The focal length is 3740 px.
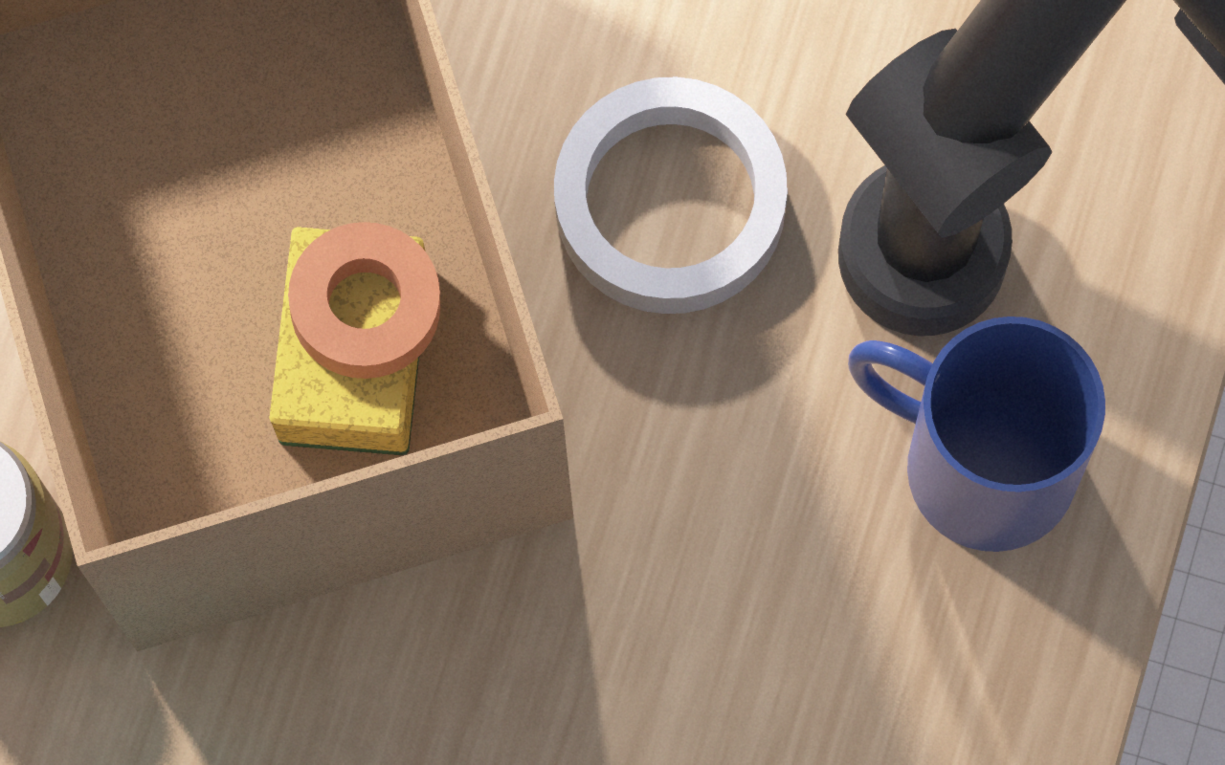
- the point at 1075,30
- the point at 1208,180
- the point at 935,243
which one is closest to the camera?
the point at 1075,30

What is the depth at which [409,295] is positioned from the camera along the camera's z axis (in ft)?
5.287

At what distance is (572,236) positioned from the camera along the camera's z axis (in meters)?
1.659

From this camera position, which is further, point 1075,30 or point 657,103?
point 657,103

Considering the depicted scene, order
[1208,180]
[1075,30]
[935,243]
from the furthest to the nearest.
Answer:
[1208,180], [935,243], [1075,30]

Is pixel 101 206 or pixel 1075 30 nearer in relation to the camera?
pixel 1075 30

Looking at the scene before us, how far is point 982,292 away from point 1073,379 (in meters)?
0.075

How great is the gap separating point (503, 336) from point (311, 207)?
0.107 meters

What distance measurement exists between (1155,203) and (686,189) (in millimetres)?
211

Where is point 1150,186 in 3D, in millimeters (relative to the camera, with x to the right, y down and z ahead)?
(243, -88, 1686)

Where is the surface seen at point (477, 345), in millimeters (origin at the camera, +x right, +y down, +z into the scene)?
(-60, -16, 1668)

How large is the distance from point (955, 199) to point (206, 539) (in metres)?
0.328

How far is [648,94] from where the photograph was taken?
1.676 meters

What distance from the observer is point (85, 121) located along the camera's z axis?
1.699m

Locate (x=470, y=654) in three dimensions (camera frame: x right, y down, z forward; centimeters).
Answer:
(-6.2, 11.9, 163.3)

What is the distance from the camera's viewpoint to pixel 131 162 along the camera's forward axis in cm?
169.4

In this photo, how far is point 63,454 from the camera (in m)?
1.510

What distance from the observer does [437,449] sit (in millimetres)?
1483

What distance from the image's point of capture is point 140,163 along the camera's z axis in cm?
169.3

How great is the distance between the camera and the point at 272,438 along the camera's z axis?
1.658 metres

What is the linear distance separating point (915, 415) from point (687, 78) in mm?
187

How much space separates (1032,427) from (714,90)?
0.207m
